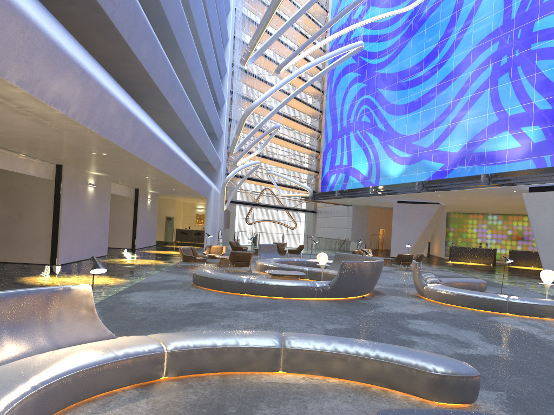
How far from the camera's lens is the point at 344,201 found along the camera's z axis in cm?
4090

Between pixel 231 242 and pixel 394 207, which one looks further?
pixel 394 207

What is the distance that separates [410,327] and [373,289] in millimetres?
5688

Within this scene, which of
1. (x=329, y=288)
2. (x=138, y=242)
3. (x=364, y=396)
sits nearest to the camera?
(x=364, y=396)

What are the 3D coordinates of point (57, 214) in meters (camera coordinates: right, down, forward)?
(-7.46, -0.33, 16.26)

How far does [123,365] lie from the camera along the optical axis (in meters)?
4.78

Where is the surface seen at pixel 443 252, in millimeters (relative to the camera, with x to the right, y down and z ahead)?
(13397, 2318, 38614)

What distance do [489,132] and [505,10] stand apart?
5945 mm

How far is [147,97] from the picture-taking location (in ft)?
64.5

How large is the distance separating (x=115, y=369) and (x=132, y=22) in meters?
9.24

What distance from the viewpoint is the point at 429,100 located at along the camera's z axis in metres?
28.9

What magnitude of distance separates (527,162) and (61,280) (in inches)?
785

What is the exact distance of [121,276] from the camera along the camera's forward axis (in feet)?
47.0

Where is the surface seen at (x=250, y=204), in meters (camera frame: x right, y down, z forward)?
(-2.68, -1.97, 48.89)

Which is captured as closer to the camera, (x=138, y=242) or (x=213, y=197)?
(x=138, y=242)

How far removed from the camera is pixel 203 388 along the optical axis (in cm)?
505

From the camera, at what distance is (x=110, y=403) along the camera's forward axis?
4.50 meters

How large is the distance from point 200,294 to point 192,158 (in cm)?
2774

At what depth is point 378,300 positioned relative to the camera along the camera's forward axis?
12.4m

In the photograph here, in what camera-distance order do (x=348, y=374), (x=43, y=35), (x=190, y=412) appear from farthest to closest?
(x=43, y=35)
(x=348, y=374)
(x=190, y=412)

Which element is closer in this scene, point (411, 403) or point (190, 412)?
point (190, 412)

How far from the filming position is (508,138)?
23022mm

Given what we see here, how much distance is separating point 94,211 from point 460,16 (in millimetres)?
22008
